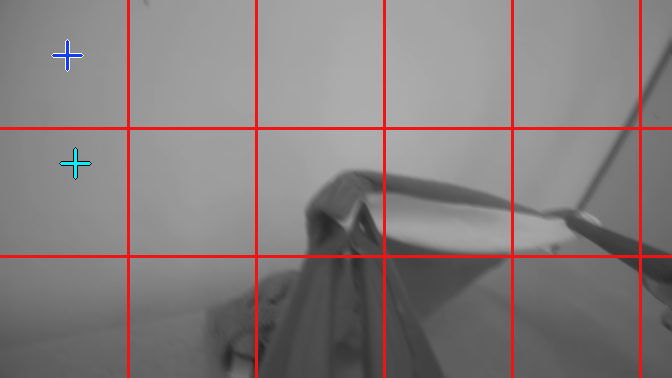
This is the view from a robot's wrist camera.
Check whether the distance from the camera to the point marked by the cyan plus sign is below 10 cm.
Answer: no
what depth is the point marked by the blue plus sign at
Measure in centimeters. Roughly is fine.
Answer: 22 cm
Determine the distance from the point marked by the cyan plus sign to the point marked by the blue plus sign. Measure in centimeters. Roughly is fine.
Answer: 10 cm
